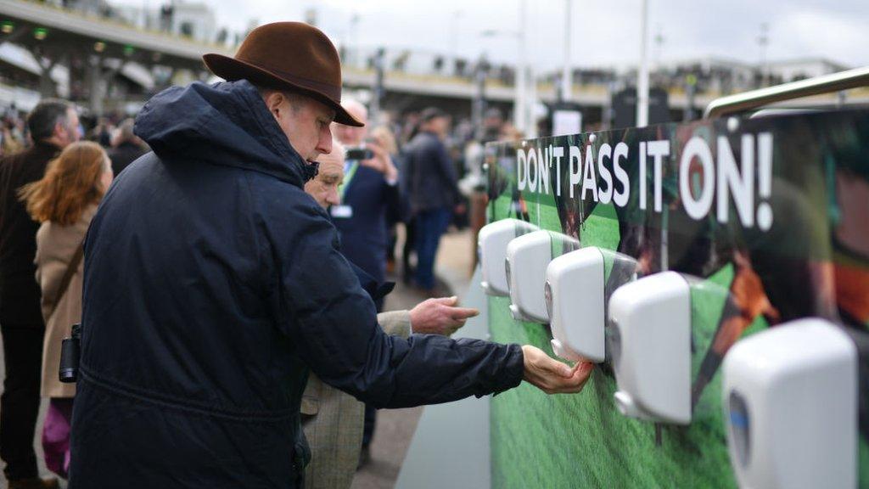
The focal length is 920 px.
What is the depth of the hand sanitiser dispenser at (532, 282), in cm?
202.3
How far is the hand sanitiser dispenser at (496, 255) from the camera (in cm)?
246.9
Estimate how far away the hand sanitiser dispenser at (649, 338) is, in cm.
132.3
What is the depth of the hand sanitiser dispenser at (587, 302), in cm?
165.6
